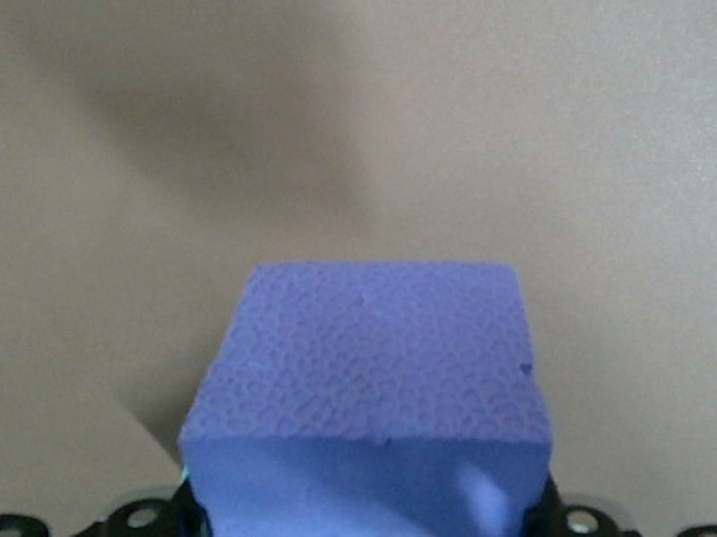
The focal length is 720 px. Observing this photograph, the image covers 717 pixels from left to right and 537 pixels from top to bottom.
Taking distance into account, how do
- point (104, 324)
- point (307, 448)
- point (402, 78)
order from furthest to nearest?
point (104, 324)
point (402, 78)
point (307, 448)

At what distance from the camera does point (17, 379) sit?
31.9cm

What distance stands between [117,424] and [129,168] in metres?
0.121

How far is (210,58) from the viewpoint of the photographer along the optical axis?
245 mm

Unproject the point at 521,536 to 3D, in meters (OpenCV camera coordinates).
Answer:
(0.027, 0.045, 0.122)

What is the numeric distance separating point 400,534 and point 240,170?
169 mm

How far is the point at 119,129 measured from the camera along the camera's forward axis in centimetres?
26.0

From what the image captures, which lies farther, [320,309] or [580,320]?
[580,320]

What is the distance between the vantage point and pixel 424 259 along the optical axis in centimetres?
27.4

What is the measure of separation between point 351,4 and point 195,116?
0.068 m

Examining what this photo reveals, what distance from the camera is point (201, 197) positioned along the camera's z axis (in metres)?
0.271

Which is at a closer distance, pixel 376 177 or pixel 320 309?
pixel 320 309

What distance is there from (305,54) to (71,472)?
220 millimetres

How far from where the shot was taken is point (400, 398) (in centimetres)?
12.4

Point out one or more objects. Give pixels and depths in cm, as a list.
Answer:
- purple block [363, 437]: 11.6 cm

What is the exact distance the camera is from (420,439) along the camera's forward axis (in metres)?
0.115

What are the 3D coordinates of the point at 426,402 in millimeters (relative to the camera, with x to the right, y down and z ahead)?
(12, 22, 122)

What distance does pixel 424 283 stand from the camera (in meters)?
0.156
